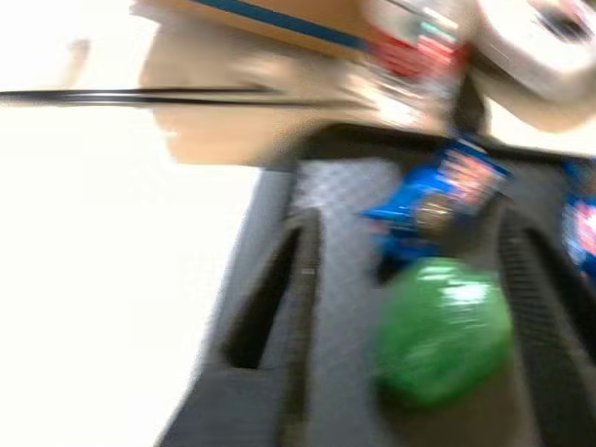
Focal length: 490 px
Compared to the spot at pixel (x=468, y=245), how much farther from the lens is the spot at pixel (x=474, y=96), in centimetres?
7.8 cm
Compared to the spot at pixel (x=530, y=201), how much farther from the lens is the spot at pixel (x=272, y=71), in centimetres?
8.6 cm
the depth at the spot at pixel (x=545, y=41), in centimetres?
44.8 cm
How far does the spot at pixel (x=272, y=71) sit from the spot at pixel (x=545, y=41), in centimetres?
26.8 cm
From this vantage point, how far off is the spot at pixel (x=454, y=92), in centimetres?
45.8 cm
